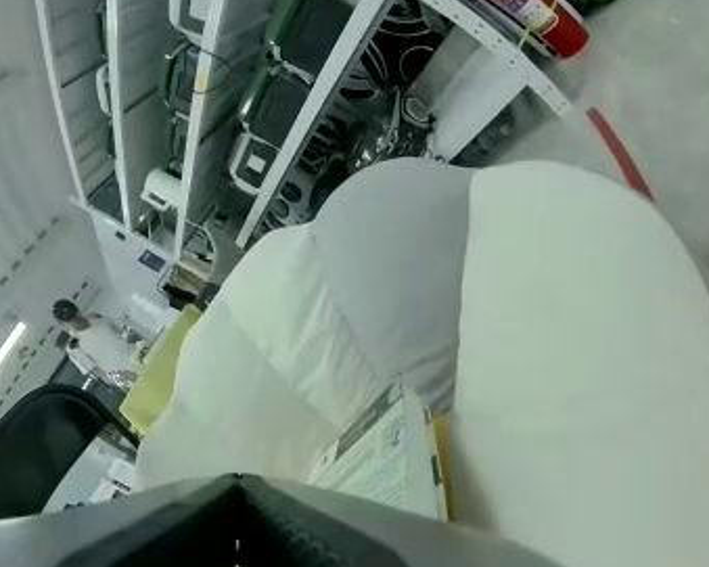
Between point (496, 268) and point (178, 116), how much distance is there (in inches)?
59.29

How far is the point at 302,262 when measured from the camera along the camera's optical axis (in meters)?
0.52

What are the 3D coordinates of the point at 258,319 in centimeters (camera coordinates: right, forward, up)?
(-17.0, 54.9, -6.4)

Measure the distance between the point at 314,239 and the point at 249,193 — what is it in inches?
48.66

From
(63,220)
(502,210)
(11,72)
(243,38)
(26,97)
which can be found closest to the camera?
(502,210)

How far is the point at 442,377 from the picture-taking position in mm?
365

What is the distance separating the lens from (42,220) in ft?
8.00

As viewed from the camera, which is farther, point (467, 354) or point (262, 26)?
point (262, 26)

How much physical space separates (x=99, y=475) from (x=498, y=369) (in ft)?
16.78

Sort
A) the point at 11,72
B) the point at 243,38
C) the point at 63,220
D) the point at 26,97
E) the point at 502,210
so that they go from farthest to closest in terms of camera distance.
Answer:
the point at 63,220 → the point at 26,97 → the point at 11,72 → the point at 243,38 → the point at 502,210

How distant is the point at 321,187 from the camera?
5.203 ft

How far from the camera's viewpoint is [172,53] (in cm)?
100.2

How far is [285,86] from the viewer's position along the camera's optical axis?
3.641 feet

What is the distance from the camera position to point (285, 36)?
930 mm

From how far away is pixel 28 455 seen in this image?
355 millimetres

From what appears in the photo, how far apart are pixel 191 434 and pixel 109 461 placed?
4513mm

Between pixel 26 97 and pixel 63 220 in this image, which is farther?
pixel 63 220

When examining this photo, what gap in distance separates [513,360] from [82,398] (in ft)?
2.79

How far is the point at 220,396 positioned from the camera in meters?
0.53

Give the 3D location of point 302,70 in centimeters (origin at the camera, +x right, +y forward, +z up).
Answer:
(-13.5, 101.9, 75.2)

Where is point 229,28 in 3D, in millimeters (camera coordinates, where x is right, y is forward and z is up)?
(-370, 929, 939)

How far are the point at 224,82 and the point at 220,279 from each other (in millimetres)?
853

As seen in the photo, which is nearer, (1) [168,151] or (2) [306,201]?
(1) [168,151]
